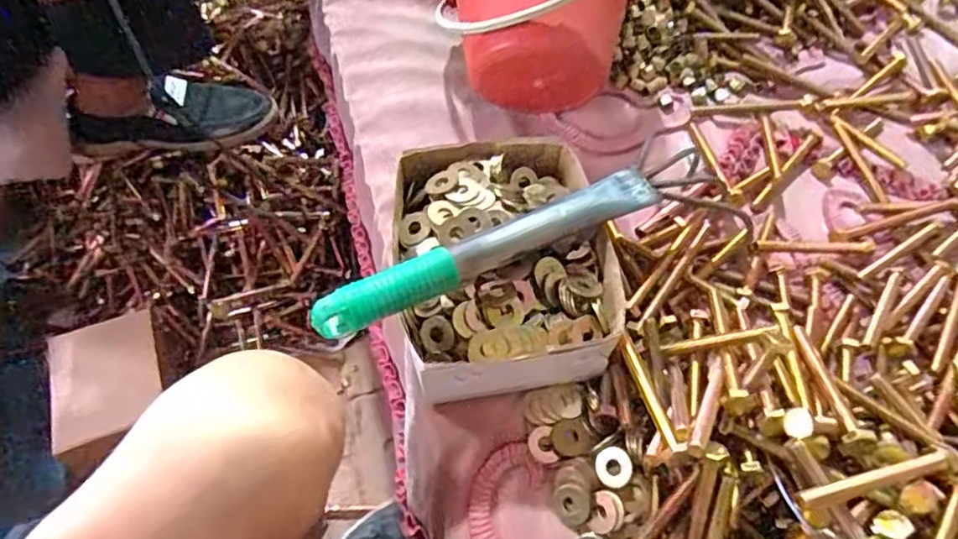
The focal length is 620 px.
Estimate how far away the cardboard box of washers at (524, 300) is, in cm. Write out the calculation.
Edge pixels: (506, 140), (504, 394)
Real size ≈ 18.3 cm
Apparent size = √((506 - 504)² + (394 - 140)²) = 254 px
Depth = focal length × real size / apparent size = 620 × 18.3 / 254 = 44.7 cm
